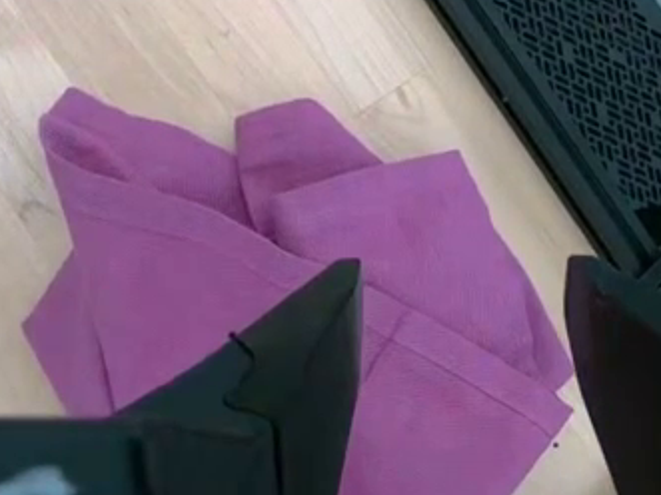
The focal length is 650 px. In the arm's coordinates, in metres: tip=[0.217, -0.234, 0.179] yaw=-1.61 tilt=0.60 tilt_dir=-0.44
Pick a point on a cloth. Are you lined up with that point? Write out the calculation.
Cloth: pixel (260, 270)
Where the gripper would land if lowered vertically: (319, 292)
Gap right in the image ≈ -0.026 m
Gap up in the image ≈ 0.008 m
Image right, in the arm's axes = (cos(yaw), sin(yaw)) = (cos(-1.61), sin(-1.61)) = (-0.039, -0.999)
Image up, in the arm's axes = (-sin(yaw), cos(yaw)) = (0.999, -0.039)
Move = gap right × image right + gap up × image up = -0.026 × (-0.039, -0.999) + 0.008 × (0.999, -0.039) = (0.009, 0.026) m
Target = tip + move = (0.217, -0.234) + (0.009, 0.026) = (0.226, -0.208) m
Distance to move = √(0.009² + 0.026²) = 0.028 m
Lined up (within 0.02 m)? 0.028 ≥ 0.02, so no
